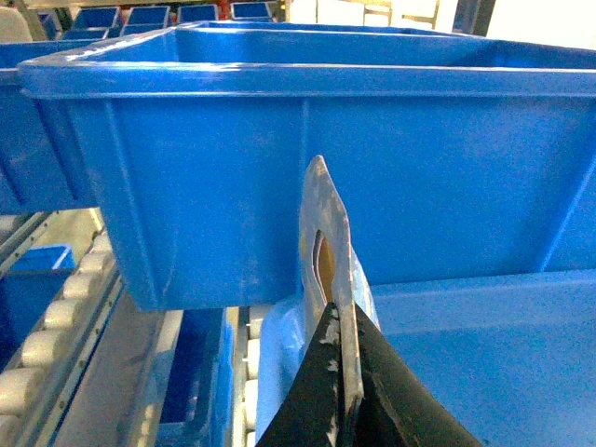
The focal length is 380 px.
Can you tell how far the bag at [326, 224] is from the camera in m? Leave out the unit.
0.115
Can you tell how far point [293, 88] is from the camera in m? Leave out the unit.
0.190
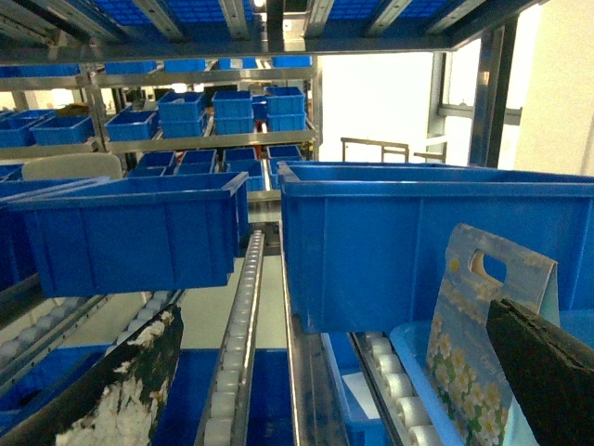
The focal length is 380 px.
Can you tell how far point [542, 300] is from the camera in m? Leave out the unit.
0.224
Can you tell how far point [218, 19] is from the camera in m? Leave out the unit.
0.796
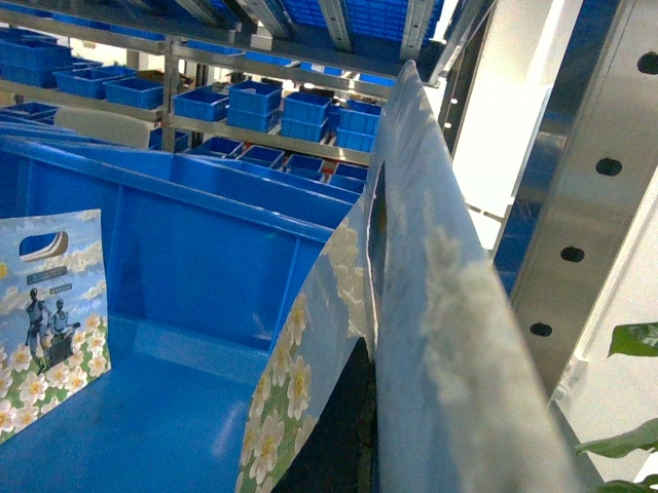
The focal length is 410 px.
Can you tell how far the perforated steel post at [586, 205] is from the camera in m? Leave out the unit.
0.211
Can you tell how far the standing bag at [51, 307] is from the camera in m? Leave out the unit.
0.309
